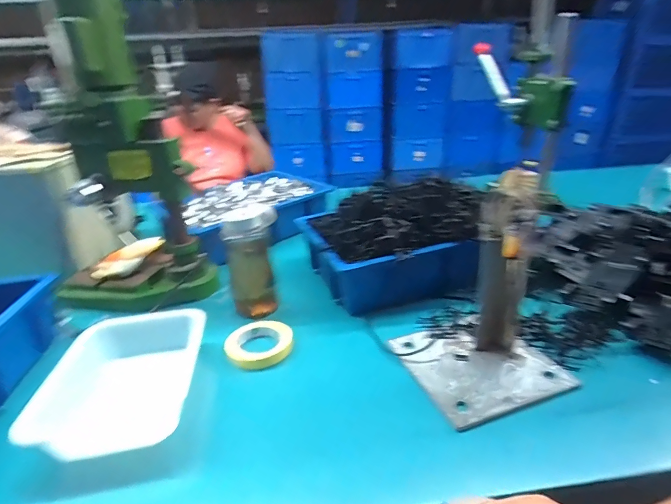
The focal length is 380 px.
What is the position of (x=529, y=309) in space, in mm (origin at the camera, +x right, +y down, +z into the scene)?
(339, 101, 674)

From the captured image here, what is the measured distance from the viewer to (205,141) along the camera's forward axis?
5.174ft

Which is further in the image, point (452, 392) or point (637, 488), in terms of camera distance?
point (452, 392)

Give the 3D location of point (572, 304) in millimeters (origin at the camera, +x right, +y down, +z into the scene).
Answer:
(400, 89, 649)

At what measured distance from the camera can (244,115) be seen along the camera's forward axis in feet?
4.935

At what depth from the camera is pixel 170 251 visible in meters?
0.820

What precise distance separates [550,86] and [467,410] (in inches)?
37.69

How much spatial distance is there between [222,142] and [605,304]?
142.7cm

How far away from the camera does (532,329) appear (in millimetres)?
628

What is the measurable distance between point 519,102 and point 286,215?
2.501ft

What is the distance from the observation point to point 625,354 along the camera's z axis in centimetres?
57.1

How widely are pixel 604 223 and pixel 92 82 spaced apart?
109.7 cm

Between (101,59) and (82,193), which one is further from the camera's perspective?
(82,193)

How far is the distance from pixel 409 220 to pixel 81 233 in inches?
30.15

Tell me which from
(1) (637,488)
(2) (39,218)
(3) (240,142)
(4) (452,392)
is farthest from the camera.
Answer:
(3) (240,142)

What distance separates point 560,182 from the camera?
4.340 ft

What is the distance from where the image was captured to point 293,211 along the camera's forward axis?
1.094 m

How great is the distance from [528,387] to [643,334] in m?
0.223

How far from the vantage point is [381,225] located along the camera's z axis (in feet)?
2.286

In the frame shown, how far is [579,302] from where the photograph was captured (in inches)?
25.54

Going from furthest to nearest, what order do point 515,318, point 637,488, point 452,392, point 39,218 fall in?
1. point 39,218
2. point 515,318
3. point 452,392
4. point 637,488

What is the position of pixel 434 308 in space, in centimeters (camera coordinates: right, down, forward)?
(18.5, 10.6, 71.6)
